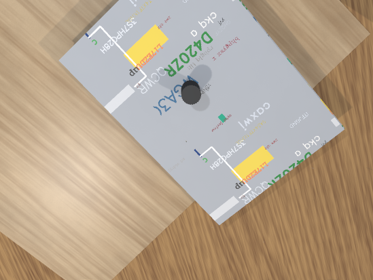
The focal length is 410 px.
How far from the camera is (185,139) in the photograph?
0.391 meters

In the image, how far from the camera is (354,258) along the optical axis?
1.536 feet

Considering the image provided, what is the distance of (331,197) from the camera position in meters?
0.444

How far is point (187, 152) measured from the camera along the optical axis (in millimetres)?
395

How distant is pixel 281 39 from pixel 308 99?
6.3cm

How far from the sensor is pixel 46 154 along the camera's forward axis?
0.422 m

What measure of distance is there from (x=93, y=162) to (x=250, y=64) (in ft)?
0.622

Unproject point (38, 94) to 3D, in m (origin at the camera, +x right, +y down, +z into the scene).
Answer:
(-0.148, -0.046, 0.402)

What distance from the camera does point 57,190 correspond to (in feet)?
1.427

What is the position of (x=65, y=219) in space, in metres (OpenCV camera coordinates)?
(-0.134, 0.087, 0.446)

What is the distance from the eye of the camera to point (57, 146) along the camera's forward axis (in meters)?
0.419

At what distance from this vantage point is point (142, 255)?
46.3 centimetres

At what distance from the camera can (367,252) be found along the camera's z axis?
1.528 ft

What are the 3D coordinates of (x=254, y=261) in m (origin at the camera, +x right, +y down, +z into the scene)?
(0.077, 0.137, 0.467)
